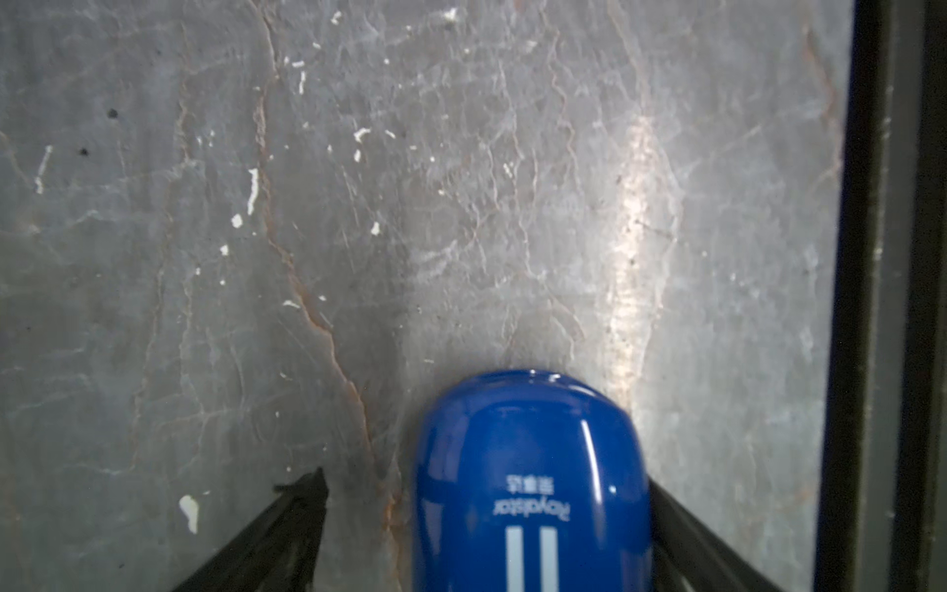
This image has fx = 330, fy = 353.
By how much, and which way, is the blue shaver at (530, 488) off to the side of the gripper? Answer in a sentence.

That's 0.012 m to the right.

